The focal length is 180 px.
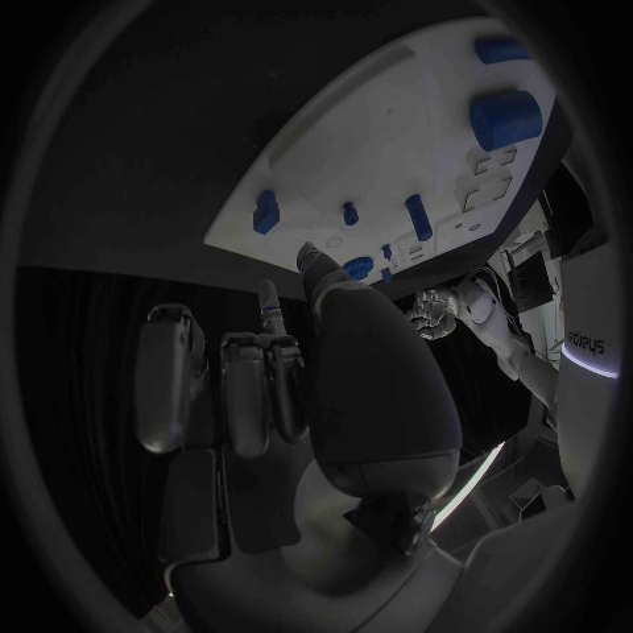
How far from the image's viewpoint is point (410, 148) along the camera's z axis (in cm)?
10.2

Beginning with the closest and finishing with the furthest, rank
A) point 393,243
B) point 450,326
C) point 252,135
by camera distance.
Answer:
point 252,135 < point 393,243 < point 450,326

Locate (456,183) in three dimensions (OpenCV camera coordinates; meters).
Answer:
(0.171, -0.125, 0.146)

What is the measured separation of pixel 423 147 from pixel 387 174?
3.7 centimetres

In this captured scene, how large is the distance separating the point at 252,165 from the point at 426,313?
0.45 metres

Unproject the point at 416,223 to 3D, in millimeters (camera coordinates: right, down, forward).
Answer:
(103, -74, 151)

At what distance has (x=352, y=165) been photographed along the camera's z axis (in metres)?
0.12

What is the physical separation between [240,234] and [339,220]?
0.11 meters

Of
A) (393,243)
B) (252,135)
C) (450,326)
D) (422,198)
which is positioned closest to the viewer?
(252,135)

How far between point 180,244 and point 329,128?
18.4cm

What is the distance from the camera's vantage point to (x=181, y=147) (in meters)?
0.08

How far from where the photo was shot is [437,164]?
12.4cm

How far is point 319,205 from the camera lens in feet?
0.48

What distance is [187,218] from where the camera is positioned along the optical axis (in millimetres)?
140

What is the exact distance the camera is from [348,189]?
5.36 inches

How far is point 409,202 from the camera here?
0.15 metres

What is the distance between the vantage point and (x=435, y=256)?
351mm

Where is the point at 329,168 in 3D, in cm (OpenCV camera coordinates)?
(1.2, -8.8, 11.5)

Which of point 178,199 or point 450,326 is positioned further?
point 450,326

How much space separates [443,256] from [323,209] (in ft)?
1.25

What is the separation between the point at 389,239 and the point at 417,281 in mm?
364

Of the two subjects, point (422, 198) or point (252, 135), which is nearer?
point (252, 135)

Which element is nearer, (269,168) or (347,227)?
(269,168)
